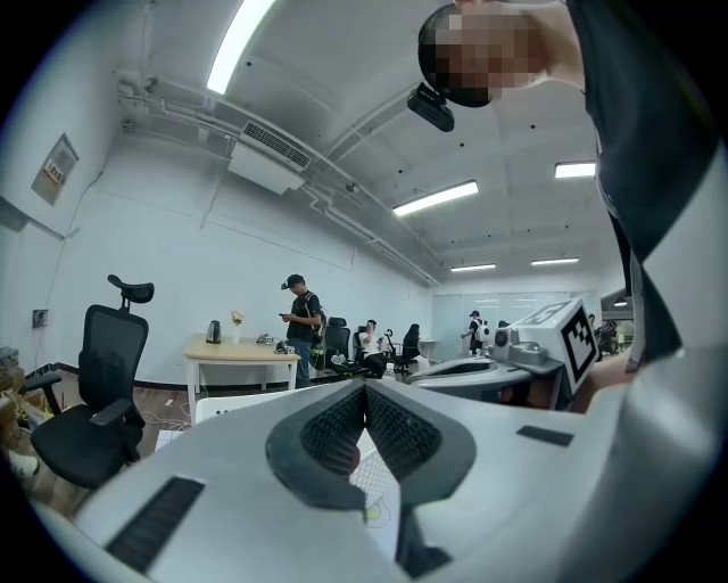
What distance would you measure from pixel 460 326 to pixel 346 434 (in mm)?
5666

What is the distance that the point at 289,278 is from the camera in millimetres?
1931

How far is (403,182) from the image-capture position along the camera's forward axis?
278.8 centimetres

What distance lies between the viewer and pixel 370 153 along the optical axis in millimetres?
2245

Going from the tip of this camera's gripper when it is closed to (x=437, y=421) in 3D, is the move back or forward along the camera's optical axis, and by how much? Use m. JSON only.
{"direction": "back", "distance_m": 0.052}

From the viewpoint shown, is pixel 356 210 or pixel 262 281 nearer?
pixel 262 281

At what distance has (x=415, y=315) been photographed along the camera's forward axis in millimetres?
5374

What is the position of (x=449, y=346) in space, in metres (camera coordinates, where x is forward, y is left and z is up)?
(4.763, -2.618, -1.737)

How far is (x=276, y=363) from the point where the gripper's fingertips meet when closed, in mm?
1642

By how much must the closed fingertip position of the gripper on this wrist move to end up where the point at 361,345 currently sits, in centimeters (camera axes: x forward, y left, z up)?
(305.2, 5.9, -100.8)

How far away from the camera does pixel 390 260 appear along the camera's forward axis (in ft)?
15.001

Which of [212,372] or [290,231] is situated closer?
[212,372]

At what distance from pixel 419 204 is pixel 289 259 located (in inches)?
83.49

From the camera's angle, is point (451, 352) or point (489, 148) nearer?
point (489, 148)

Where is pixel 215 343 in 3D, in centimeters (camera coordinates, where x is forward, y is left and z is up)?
(134.1, 146.1, -52.9)

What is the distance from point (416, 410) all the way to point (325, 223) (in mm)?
3388

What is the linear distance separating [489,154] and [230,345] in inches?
164.17

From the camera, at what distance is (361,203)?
3.075 metres

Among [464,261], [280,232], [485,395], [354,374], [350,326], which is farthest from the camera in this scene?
[464,261]

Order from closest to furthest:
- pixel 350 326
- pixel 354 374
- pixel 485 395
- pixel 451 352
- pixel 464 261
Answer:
1. pixel 485 395
2. pixel 354 374
3. pixel 350 326
4. pixel 451 352
5. pixel 464 261

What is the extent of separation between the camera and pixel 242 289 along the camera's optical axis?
6.647 ft

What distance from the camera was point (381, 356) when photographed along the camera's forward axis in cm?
289.0

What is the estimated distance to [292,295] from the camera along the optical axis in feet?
8.439

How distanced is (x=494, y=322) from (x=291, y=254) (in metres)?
5.333

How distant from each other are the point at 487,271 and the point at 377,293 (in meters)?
3.802

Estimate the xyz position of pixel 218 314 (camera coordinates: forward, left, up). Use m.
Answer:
(1.775, 1.824, -0.317)

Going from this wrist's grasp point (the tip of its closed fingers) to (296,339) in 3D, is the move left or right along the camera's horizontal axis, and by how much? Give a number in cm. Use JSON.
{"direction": "left", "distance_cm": 77.6}
